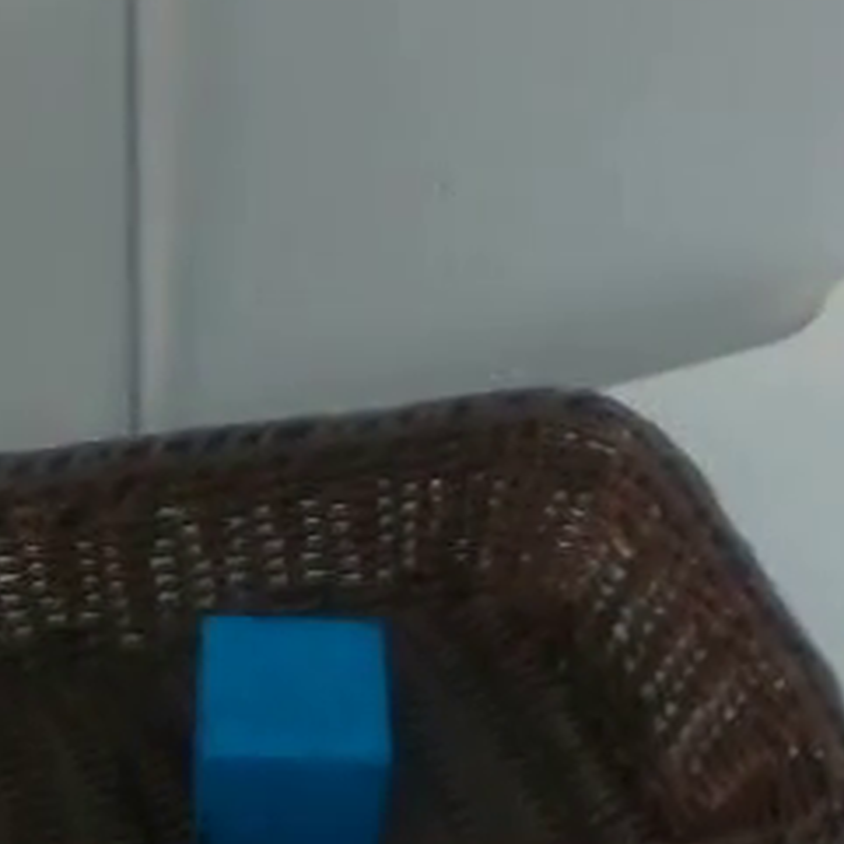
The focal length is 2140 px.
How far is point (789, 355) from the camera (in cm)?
78.2
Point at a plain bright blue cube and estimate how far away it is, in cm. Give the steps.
Position in the image: (292, 705)
Edge pixels: (197, 744), (390, 744)
Apparent size = 390 - 197 = 193 px
Actual size ~ 4.9 cm
Distance from the camera = focal length * actual size / apparent size = 2140 * 4.9 / 193 = 54.3 cm
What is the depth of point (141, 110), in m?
0.646
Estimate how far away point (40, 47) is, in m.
0.617
